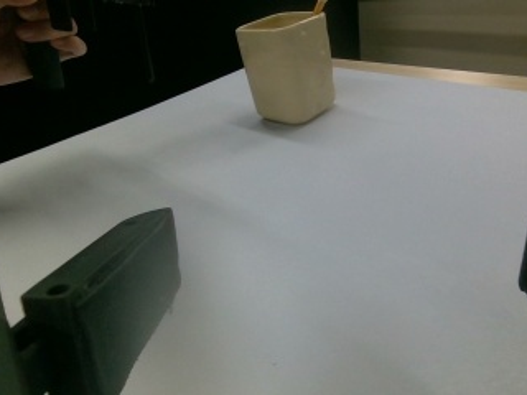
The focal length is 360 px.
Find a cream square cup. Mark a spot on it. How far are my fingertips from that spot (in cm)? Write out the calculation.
Where the fingertips would meet: pixel (343, 217), depth ≈ 11.2 cm
Cream square cup: pixel (284, 40), depth ≈ 36.4 cm
Ahead = object depth − fingertip depth = 36.4 − 11.2 = 25.2 cm
Right of the fingertips ≈ -4.1 cm
Down from the fingertips ≈ -16.6 cm
Straight-line distance = √(ahead² + right² + down²) = √(25.2² + (-4.1)² + (-16.6)²) = 30.5 cm
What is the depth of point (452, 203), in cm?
26.8
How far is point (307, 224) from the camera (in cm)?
27.6
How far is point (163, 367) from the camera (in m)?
0.196
